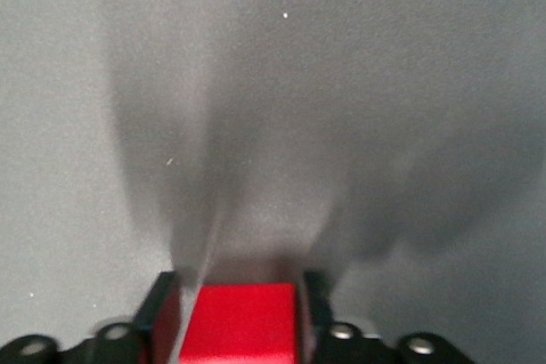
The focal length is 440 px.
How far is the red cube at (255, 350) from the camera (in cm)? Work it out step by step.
Physical size ~ 3.5 cm
Opposite edges: (180, 350), (298, 350)
Apparent size = 298 - 180 = 118 px
Distance = focal length * physical size / apparent size = 440 * 3.5 / 118 = 13.1 cm
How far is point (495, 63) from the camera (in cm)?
13.3
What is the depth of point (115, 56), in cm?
13.9
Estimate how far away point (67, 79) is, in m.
0.142
